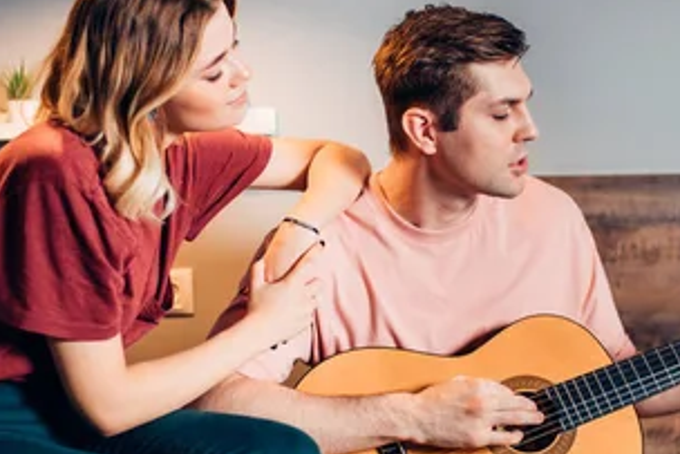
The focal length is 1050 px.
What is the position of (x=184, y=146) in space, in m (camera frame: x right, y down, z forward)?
(-0.22, -0.12, 1.54)

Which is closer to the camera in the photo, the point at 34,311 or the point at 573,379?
the point at 34,311

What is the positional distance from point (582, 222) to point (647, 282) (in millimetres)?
288

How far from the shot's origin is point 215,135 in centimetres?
159

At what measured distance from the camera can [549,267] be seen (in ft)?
5.69

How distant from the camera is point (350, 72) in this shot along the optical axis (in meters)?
2.10

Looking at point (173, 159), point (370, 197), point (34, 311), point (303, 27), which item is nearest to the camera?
point (34, 311)

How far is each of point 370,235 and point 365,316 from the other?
0.14 m

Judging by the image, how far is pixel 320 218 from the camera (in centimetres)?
158

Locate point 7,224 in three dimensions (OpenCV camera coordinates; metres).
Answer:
(-0.36, 0.00, 1.18)

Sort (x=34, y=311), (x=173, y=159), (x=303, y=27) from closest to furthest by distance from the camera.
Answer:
(x=34, y=311), (x=173, y=159), (x=303, y=27)

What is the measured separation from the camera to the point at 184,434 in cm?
127

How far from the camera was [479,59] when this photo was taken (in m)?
1.68

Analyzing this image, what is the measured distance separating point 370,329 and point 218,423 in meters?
0.48

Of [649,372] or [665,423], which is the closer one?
[649,372]

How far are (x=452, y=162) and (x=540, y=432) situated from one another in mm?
459

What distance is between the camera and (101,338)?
3.82 feet

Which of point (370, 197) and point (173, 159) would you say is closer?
point (173, 159)

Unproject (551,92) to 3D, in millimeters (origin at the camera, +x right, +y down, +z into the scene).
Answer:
(419, -265, 2071)

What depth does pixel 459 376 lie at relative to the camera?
5.00 feet

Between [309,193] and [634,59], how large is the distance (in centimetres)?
81

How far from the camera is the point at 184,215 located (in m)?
1.46

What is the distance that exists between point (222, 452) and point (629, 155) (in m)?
1.18
